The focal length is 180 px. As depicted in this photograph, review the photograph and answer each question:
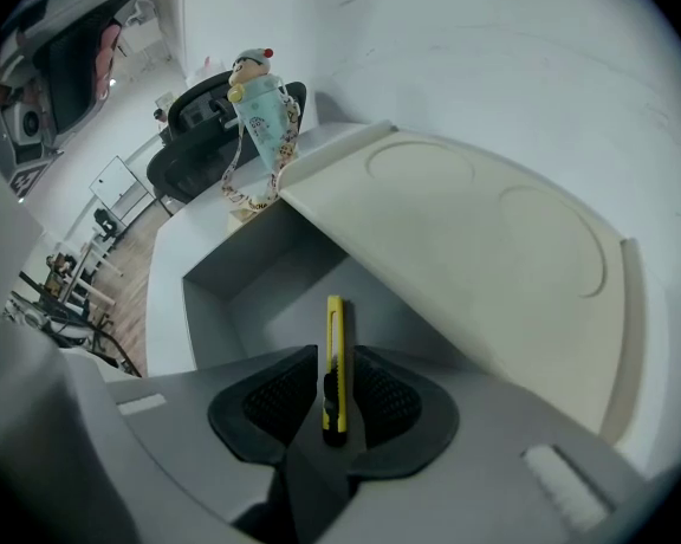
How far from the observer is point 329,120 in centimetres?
46.1

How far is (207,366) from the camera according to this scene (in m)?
0.084

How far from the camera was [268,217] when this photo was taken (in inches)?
5.32

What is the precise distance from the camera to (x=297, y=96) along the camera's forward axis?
0.392 meters

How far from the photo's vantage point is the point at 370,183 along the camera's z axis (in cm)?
10.8

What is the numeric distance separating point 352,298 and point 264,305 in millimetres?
79

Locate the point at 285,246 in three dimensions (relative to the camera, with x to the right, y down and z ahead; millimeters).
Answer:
(-53, -24, 166)

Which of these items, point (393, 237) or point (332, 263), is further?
point (332, 263)

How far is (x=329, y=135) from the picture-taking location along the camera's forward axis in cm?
36.9

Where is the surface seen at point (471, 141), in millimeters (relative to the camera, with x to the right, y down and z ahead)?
(238, -229, 228)

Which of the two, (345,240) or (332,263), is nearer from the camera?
(345,240)

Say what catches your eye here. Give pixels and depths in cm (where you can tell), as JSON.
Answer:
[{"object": "open box", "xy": [251, 274], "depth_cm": 15.9}, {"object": "small yellow knife", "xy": [333, 322]}]

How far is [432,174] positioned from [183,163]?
516 mm

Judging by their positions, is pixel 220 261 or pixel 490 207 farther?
pixel 220 261

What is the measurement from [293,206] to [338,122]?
1.673 ft

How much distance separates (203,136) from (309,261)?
1.421 ft

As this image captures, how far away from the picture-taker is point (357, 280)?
0.481 ft

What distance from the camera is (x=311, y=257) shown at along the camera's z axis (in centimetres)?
16.6
